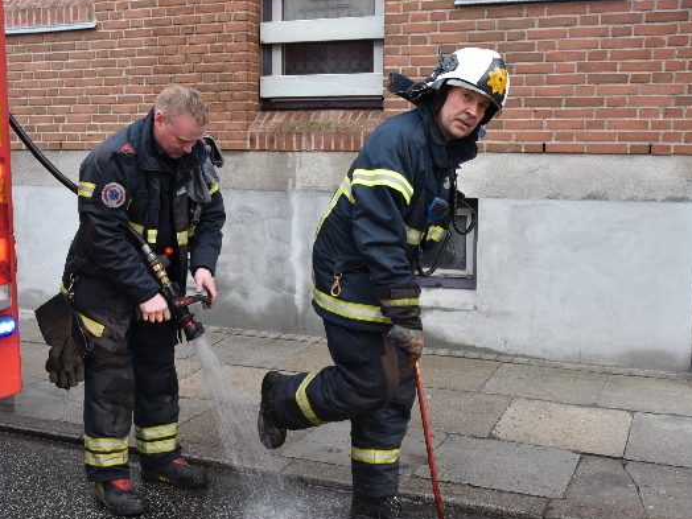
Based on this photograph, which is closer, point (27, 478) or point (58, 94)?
point (27, 478)

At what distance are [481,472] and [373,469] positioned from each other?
81cm

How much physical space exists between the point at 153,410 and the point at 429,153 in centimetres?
185

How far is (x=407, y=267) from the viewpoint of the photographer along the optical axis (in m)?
3.42

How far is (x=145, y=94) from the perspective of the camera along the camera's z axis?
24.4 ft

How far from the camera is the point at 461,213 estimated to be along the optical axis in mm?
6718

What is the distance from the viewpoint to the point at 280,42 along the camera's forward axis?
23.6ft

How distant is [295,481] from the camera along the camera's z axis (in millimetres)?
4377

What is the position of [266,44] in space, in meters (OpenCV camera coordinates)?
(-0.65, -1.75, 7.29)

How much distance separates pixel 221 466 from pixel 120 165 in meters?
1.66

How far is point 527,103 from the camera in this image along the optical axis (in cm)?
624

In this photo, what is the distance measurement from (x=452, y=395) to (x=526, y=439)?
0.82 metres

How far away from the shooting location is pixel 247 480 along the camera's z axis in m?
4.38

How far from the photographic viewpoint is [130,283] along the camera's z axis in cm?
379

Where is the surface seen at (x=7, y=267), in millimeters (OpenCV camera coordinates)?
(-1355, 32, 3563)

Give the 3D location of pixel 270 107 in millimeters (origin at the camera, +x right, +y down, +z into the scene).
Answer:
(-626, -1250, 7390)

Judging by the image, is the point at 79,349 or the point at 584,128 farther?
the point at 584,128

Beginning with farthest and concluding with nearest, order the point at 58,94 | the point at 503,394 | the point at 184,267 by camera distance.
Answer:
the point at 58,94 → the point at 503,394 → the point at 184,267

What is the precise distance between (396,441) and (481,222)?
2972 mm

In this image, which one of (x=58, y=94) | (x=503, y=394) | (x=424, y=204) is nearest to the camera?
(x=424, y=204)

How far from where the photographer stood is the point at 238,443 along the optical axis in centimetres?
481

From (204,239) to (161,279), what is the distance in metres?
0.45
